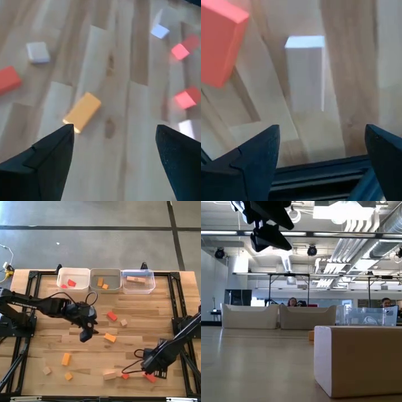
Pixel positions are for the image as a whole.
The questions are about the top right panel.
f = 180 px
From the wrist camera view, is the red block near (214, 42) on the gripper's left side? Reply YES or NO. YES
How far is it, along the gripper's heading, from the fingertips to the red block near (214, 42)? About 0.037 m, forward only.
